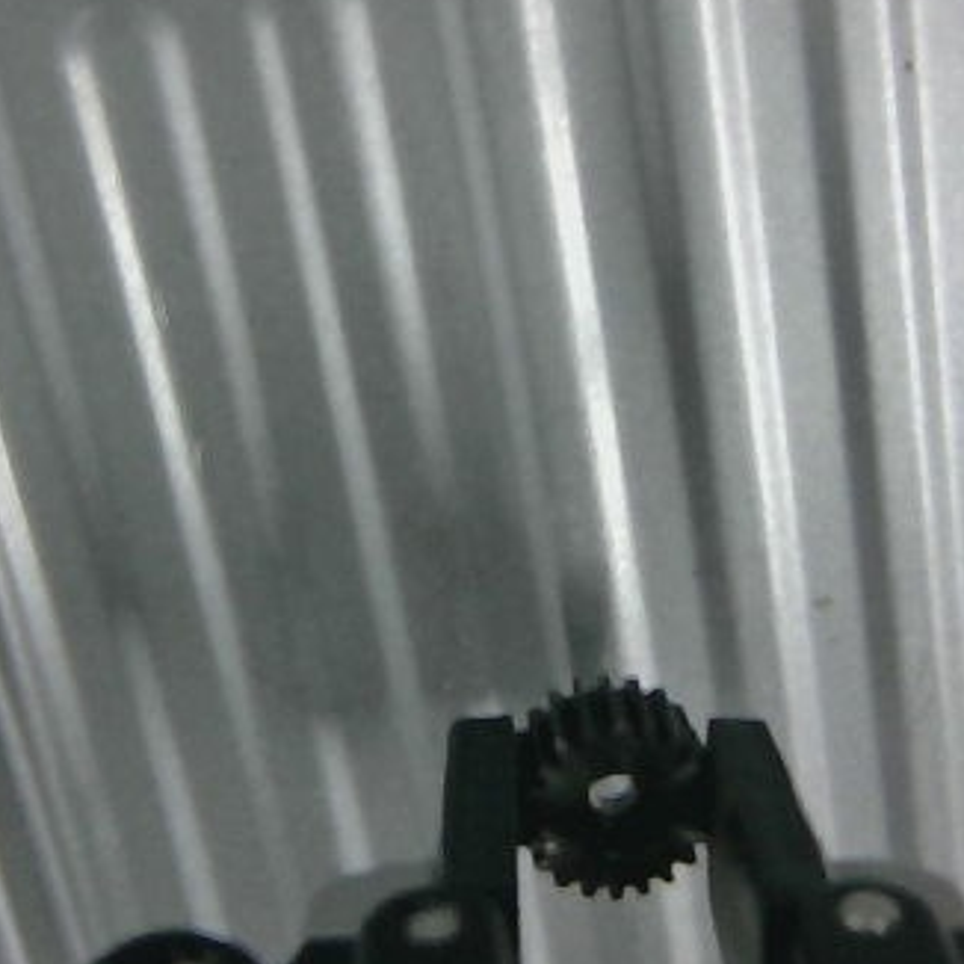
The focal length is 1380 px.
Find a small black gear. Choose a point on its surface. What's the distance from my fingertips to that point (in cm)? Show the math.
Where the fingertips would meet: pixel (609, 805), depth ≈ 16.0 cm
Small black gear: pixel (610, 755), depth ≈ 14.2 cm
Forward = object depth - fingertip depth = 14.2 - 16.0 = -1.8 cm
Right of the fingertips ≈ -0.1 cm
Down from the fingertips ≈ -1.2 cm
Distance = √(forward² + right² + down²) = √((-1.8)² + (-0.1)² + (-1.2)²) = 2.2 cm
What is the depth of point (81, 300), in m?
0.156
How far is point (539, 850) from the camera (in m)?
0.127
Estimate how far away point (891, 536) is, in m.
0.171
